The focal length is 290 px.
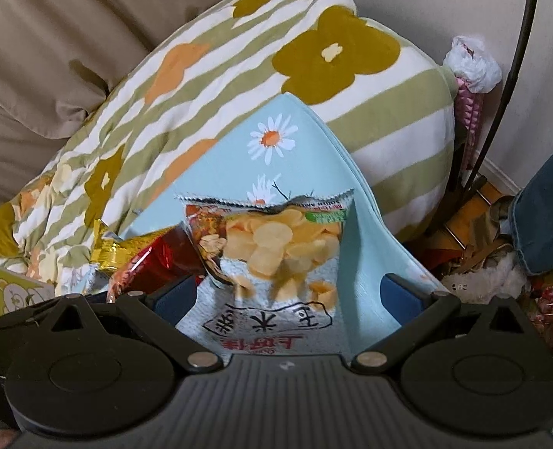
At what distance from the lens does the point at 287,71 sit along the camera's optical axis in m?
0.536

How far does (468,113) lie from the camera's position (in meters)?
0.575

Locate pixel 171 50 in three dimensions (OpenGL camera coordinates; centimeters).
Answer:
(-35.5, 57.5, -78.2)

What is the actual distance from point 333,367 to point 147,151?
70.0 cm

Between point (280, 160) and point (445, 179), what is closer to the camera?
point (280, 160)

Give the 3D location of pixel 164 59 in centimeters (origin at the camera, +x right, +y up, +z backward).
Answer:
(-37.5, 54.0, -78.2)

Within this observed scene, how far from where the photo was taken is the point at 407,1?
0.478 metres

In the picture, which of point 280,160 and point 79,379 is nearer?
point 79,379

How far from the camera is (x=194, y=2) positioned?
2.724 ft

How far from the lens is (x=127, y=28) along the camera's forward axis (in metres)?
0.800

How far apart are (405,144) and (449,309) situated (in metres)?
0.461

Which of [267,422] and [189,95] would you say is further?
[189,95]

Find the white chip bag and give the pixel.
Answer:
(277, 256)

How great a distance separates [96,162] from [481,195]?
4.337 feet

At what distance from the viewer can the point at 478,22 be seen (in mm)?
359

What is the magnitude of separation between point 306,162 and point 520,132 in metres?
0.713

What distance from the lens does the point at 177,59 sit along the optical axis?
75.7 centimetres

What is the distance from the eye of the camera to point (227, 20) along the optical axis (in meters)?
0.740
